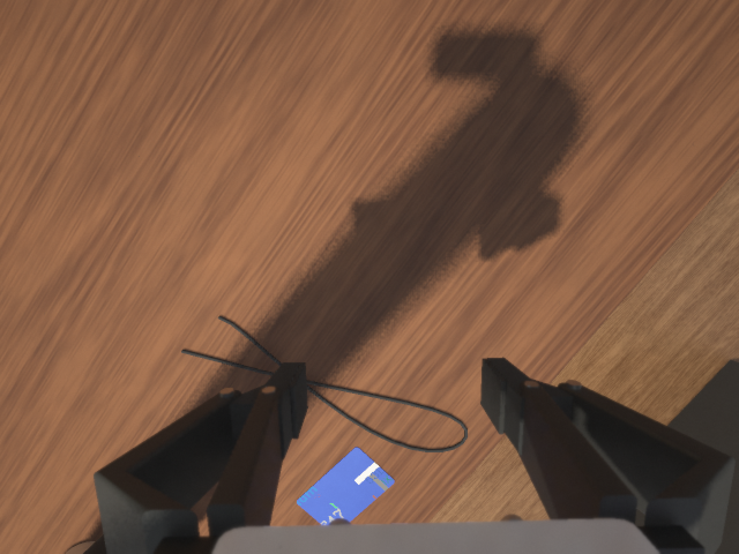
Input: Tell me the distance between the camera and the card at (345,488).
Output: 32.1 cm from the camera.
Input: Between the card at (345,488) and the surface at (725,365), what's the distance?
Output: It's about 160.2 cm.
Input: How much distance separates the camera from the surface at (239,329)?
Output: 29.3 cm or so.
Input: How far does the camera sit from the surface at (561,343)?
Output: Estimated at 30.0 cm.
